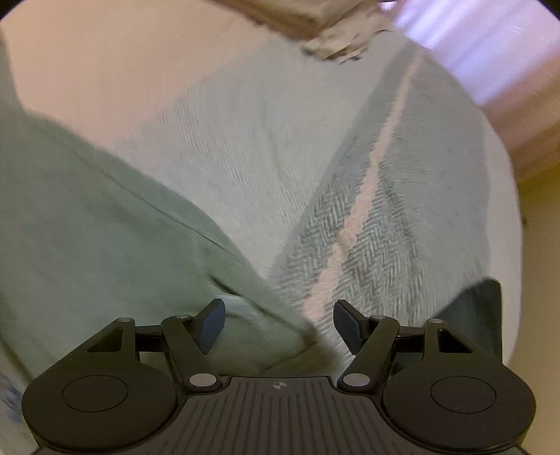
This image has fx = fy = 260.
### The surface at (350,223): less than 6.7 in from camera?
no

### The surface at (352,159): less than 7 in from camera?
no

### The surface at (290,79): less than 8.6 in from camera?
no

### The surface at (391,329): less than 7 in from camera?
yes

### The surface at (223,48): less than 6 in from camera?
no

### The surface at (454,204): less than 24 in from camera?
yes

